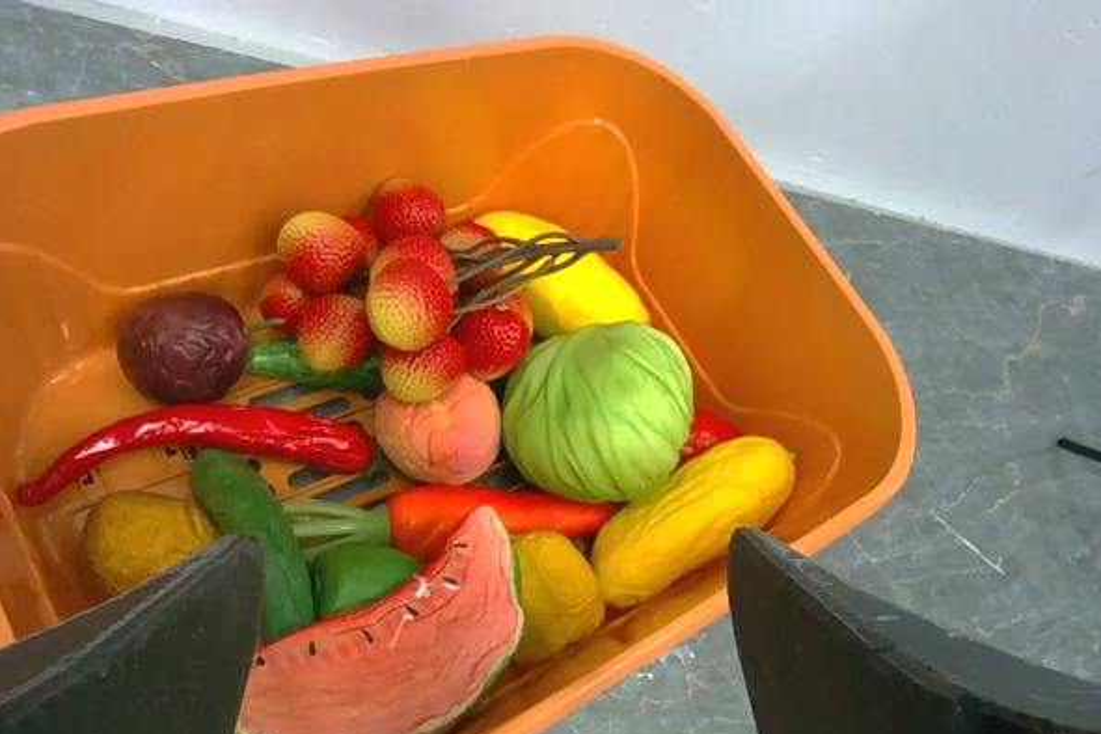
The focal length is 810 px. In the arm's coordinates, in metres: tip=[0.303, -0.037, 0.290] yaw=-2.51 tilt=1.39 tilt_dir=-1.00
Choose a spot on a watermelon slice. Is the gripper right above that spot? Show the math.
Watermelon slice: pixel (366, 680)
Going straight down, the gripper lands at: (355, 710)
Gap right in the image ≈ 0.004 m
Gap up in the image ≈ 0.012 m
Image right, in the arm's axes = (cos(yaw), sin(yaw)) = (cos(-2.51), sin(-2.51)) = (-0.807, -0.590)
Image up, in the arm's axes = (-sin(yaw), cos(yaw)) = (0.590, -0.807)
Move = gap right · image right + gap up · image up = 0.004 · (-0.807, -0.590) + 0.012 · (0.590, -0.807) = (0.004, -0.012) m
New position = tip + move = (0.303, -0.037) + (0.004, -0.012) = (0.307, -0.049) m
Distance to move = √(0.004² + (-0.012)²) = 0.013 m
Lined up (within 0.02 m)? 0.013 < 0.02, so yes
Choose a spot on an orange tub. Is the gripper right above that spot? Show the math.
Orange tub: pixel (81, 205)
Going straight down, the gripper lands at: (355, 710)
Gap right in the image ≈ -0.130 m
Gap up in the image ≈ 0.194 m
Image right, in the arm's axes = (cos(yaw), sin(yaw)) = (cos(-2.51), sin(-2.51)) = (-0.807, -0.590)
Image up, in the arm's axes = (-sin(yaw), cos(yaw)) = (0.590, -0.807)
Move = gap right · image right + gap up · image up = -0.130 · (-0.807, -0.590) + 0.194 · (0.590, -0.807) = (0.219, -0.080) m
New position = tip + move = (0.303, -0.037) + (0.219, -0.080) = (0.522, -0.117) m
Distance to move = √(0.219² + (-0.080)²) = 0.233 m
Lined up (within 0.02 m)? 0.233 ≥ 0.02, so no
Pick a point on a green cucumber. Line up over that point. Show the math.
Green cucumber: pixel (235, 494)
Going straight down, the gripper lands at: (355, 710)
Gap right in the image ≈ -0.053 m
Gap up in the image ≈ 0.097 m
Image right, in the arm's axes = (cos(yaw), sin(yaw)) = (cos(-2.51), sin(-2.51)) = (-0.807, -0.590)
Image up, in the arm's axes = (-sin(yaw), cos(yaw)) = (0.590, -0.807)
Move = gap right · image right + gap up · image up = -0.053 · (-0.807, -0.590) + 0.097 · (0.590, -0.807) = (0.100, -0.047) m
New position = tip + move = (0.303, -0.037) + (0.100, -0.047) = (0.403, -0.084) m
Distance to move = √(0.100² + (-0.047)²) = 0.110 m
Lined up before the move (within 0.02 m)? 0.110 ≥ 0.02, so no
